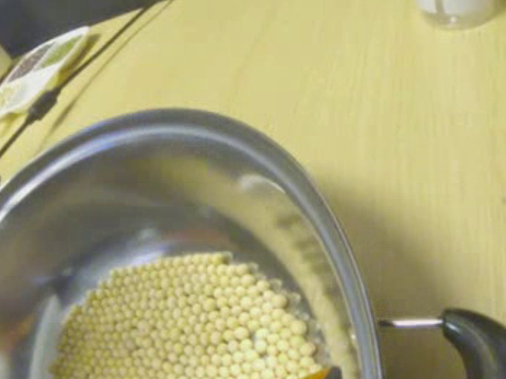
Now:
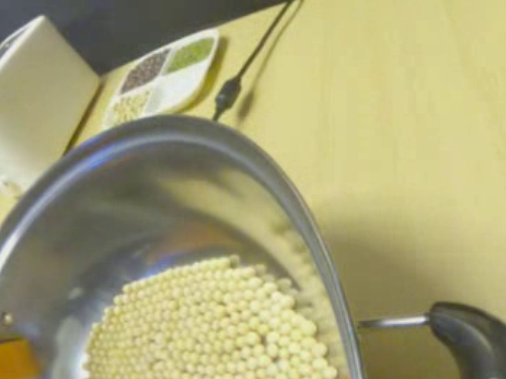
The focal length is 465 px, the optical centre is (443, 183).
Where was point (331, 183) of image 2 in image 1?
hidden
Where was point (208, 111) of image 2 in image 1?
[45, 115]
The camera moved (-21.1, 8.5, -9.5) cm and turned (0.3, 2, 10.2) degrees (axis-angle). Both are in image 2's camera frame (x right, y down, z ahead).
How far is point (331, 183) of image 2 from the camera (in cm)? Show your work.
Match in image 1: hidden, so can't triangulate
Depth by eye ≈ 35.5 cm
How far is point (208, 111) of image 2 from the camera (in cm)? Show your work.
Match in image 1: (45, 115)
Lens distortion: too large to triangulate
Depth by eye ≈ 44.8 cm
